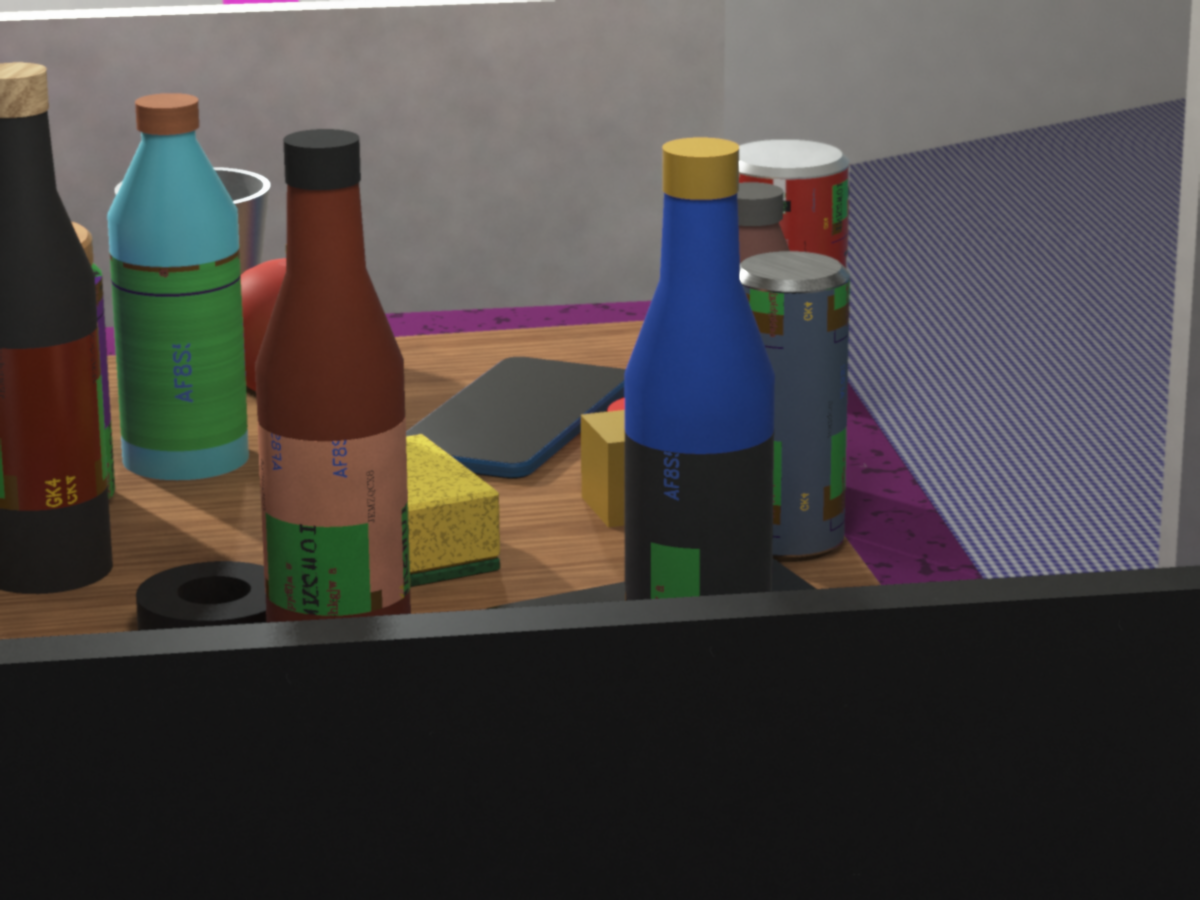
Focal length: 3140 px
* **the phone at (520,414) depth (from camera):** 1.6 m
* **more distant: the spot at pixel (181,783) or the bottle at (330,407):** the bottle at (330,407)
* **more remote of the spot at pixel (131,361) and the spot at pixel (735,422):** the spot at pixel (131,361)
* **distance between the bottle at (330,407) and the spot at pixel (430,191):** 0.8 m
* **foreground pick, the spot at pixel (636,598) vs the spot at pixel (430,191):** the spot at pixel (636,598)
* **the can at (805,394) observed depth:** 1.4 m
